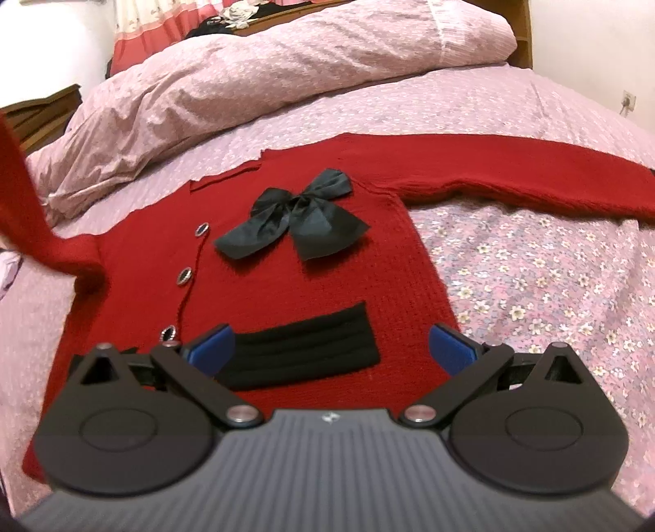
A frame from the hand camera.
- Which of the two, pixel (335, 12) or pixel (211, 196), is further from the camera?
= pixel (335, 12)
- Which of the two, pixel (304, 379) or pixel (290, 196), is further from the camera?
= pixel (290, 196)
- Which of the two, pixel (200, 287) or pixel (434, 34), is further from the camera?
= pixel (434, 34)
